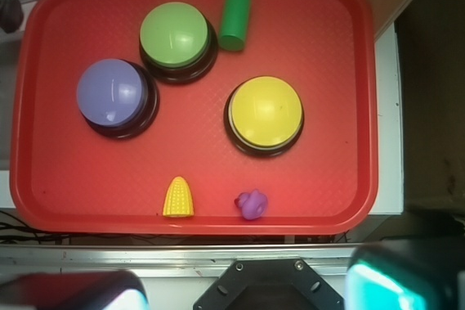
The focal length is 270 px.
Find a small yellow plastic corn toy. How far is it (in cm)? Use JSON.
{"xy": [177, 197], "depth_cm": 27.4}
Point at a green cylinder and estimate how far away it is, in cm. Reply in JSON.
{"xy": [234, 20], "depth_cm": 28.0}
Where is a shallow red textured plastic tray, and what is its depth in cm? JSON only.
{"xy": [343, 96], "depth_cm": 30.8}
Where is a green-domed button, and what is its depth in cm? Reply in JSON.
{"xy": [174, 37], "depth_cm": 26.7}
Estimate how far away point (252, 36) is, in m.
0.306
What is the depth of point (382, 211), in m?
0.312
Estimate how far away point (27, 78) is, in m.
0.285
